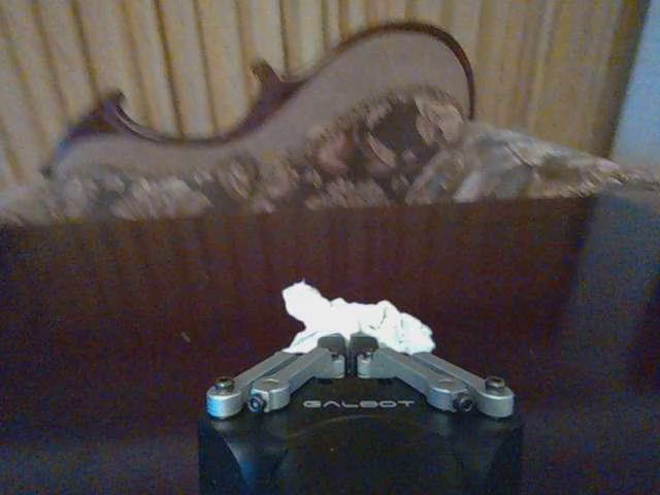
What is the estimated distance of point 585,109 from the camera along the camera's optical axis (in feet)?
6.894

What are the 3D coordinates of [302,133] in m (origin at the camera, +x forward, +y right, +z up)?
(1.477, -0.082, 0.428)

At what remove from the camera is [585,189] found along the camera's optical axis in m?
0.814

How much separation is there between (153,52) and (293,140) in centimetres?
95.9

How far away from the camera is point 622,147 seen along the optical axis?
1.742 metres

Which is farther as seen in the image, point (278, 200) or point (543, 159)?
point (278, 200)

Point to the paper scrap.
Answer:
(356, 321)

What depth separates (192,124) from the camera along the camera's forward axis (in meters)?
2.045

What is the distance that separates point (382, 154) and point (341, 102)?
10.95 inches

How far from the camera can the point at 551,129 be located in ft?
7.013

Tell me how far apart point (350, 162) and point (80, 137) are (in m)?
1.040

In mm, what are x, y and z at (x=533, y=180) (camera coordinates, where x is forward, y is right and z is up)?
(797, 414, 138)

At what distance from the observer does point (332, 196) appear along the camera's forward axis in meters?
1.331

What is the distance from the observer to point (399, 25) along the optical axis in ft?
4.688

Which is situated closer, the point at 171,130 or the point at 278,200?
the point at 278,200

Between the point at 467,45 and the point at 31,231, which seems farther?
the point at 467,45

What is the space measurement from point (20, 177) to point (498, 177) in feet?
7.632

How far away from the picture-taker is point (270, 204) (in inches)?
53.37
